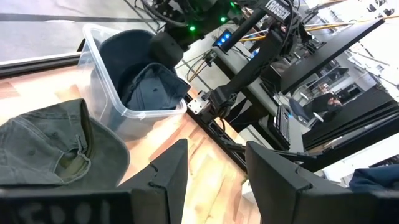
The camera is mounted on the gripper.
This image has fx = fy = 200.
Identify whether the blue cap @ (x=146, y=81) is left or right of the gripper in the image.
left
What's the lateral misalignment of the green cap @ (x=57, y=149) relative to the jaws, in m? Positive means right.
-0.284
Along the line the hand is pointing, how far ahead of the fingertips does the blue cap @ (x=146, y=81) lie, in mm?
349
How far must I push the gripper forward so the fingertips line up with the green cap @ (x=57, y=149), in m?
0.235
